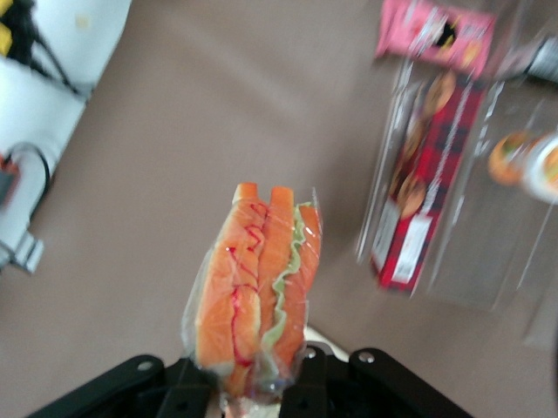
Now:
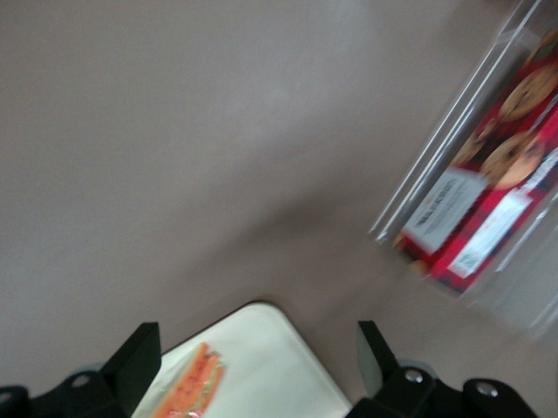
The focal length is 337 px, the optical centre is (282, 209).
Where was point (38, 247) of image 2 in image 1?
[142, 326]
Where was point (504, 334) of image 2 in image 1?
[498, 301]
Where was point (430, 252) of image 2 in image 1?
[380, 269]
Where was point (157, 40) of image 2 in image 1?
[168, 176]
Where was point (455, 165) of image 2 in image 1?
[390, 195]
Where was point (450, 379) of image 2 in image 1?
[466, 347]
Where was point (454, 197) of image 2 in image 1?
[388, 224]
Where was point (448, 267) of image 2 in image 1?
[392, 279]
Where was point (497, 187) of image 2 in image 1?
[403, 217]
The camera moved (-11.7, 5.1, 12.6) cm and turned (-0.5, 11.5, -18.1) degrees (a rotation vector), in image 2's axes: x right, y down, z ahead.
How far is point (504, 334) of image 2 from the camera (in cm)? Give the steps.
Match in image 1: (498, 301)
Lens distortion: small
Without the rotation = (498, 301) rotated by (0.5, -11.5, 18.1) degrees = (379, 337)
Disparity in x = 379 - 504 = -125 px
Pixels from centre = 379 - 282 = 97 px
Depth = (focal length * move right - pixels from centre * move ahead) / disparity = (337 * (-11.7) - 97 * 12.6) / (-125) = (-3942.9 - 1222.2) / (-125) = -5165.1 / (-125) = 41.3 cm
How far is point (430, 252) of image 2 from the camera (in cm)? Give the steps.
Match in image 1: (380, 269)
Lens distortion: small
Without the rotation = (380, 269) rotated by (0.5, -11.5, 18.1) degrees = (289, 280)
Disparity in x = 289 - 430 = -141 px
Pixels from centre = 289 - 282 = 7 px
Depth = (focal length * move right - pixels from centre * move ahead) / disparity = (337 * (-11.7) - 7 * 12.6) / (-141) = (-3942.9 - 88.2) / (-141) = -4031.1 / (-141) = 28.6 cm
